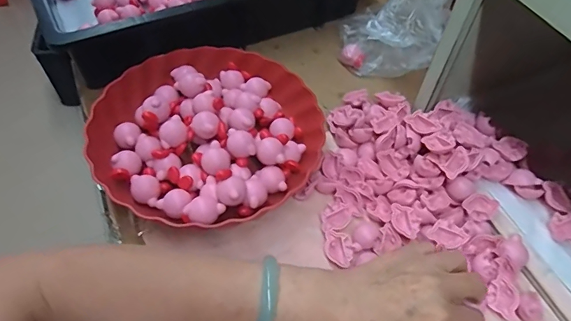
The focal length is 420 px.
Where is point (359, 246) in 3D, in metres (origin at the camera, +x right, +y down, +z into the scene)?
(0.073, 0.086, 0.418)

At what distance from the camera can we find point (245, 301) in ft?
1.03

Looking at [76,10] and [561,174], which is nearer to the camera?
[561,174]

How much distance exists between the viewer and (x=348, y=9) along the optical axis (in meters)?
0.66

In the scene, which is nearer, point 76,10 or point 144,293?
point 144,293

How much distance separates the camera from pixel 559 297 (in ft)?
1.30

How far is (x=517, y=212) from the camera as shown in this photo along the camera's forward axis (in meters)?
0.44

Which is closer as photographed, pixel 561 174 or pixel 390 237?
pixel 390 237

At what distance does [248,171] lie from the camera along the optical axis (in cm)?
44.4

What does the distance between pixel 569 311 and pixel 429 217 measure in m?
0.15

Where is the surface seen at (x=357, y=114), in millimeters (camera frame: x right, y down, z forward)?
(86, -56, 508)

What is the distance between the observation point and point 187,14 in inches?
19.95

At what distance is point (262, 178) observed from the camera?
0.44m

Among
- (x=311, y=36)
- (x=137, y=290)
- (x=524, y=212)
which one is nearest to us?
(x=137, y=290)

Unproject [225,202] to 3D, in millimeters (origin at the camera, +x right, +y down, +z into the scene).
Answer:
(-57, 40, 399)

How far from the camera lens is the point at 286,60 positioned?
61.2 cm

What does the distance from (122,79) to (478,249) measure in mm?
427

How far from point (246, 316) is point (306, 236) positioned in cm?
13.8

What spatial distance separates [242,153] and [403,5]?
0.30 metres

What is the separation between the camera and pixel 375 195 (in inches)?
17.87

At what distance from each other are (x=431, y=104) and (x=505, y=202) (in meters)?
0.13

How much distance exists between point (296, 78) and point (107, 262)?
0.31m

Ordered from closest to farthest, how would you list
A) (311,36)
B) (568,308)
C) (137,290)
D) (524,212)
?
(137,290) < (568,308) < (524,212) < (311,36)
